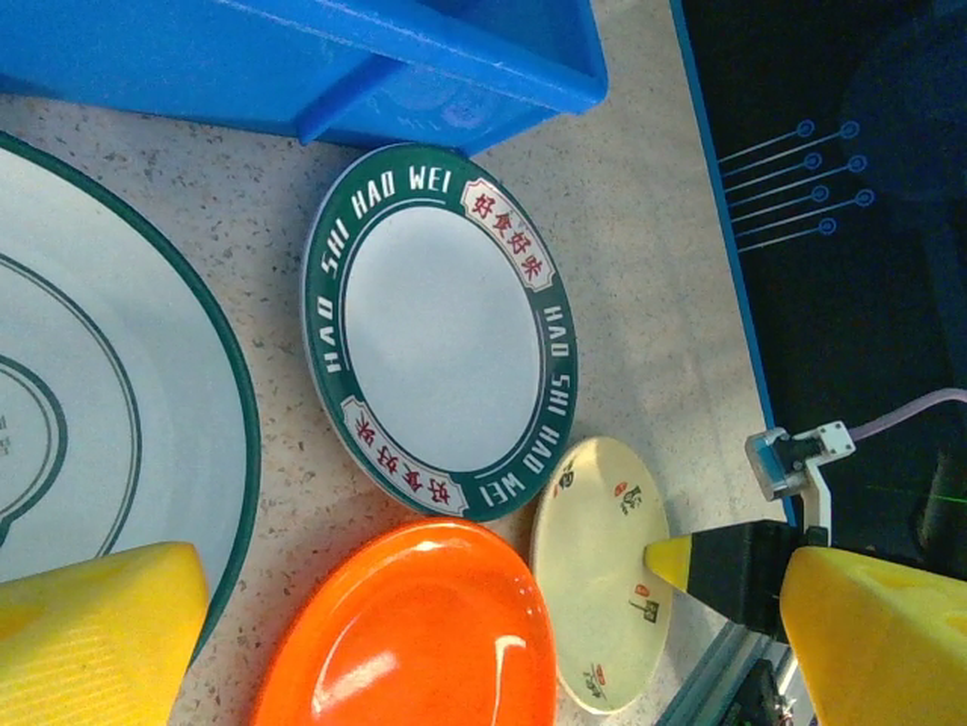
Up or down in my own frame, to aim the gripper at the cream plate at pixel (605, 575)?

down

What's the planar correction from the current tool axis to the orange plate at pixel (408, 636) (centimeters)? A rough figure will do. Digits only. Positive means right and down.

[-3, 14]

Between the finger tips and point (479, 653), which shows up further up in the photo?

the finger tips

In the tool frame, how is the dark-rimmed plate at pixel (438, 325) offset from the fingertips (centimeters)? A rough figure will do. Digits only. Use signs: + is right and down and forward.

[-3, 4, 20]

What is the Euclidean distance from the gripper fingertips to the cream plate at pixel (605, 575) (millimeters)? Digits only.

299

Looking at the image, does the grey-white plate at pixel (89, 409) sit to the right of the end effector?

no

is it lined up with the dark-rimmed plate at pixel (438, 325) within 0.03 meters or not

no

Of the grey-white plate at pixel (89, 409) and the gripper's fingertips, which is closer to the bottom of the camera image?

the gripper's fingertips

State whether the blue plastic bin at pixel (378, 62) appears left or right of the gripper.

left

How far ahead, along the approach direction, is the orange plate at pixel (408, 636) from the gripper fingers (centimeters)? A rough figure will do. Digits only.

10

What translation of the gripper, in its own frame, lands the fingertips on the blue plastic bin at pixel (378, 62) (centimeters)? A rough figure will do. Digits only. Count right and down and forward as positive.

[-4, -7, 14]

